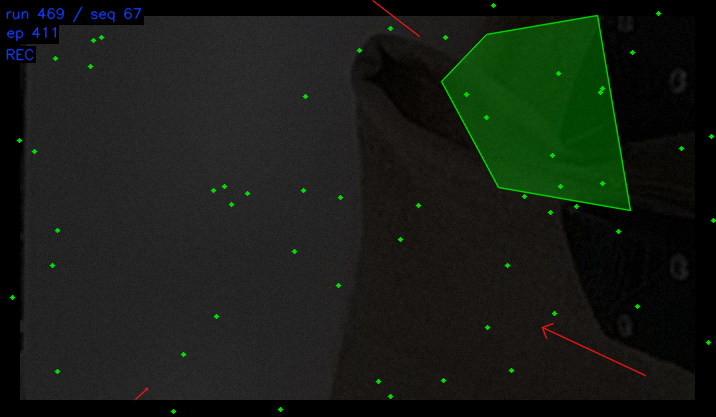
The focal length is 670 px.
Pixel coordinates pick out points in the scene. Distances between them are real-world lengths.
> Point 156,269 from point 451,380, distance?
24.9 cm
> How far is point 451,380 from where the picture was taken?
37.1 cm
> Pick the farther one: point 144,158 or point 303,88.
Point 144,158
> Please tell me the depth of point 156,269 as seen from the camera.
50.4 cm
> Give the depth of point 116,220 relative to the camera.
51.1 cm
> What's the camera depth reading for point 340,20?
34.0 cm
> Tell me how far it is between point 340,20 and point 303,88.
4.6 cm
